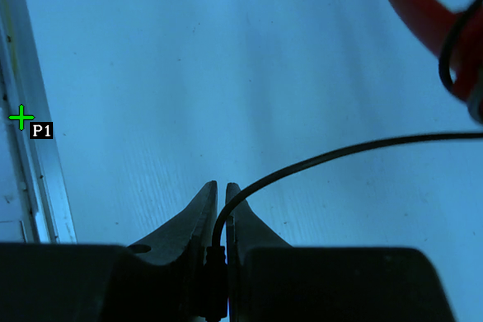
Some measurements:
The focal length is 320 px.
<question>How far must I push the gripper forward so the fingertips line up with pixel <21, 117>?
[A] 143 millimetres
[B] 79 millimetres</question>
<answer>[A] 143 millimetres</answer>
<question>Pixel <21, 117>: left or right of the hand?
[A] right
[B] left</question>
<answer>[B] left</answer>
